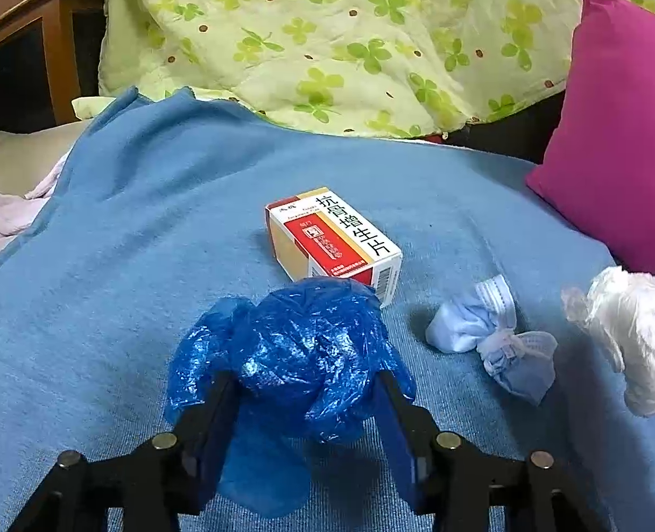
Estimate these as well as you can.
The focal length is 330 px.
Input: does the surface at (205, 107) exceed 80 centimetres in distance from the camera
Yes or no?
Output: no
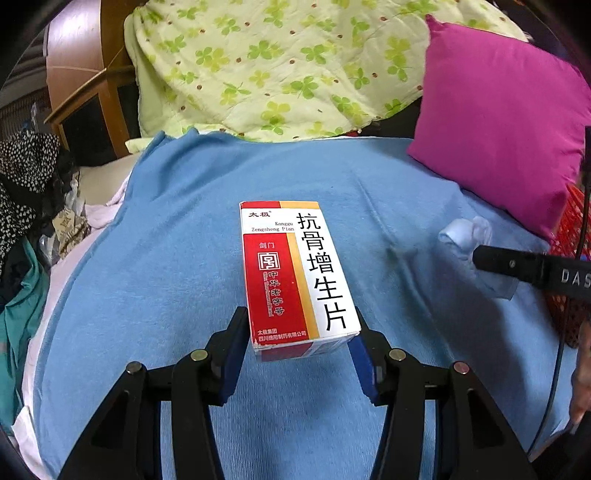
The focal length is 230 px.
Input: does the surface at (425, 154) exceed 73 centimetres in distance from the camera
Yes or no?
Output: no
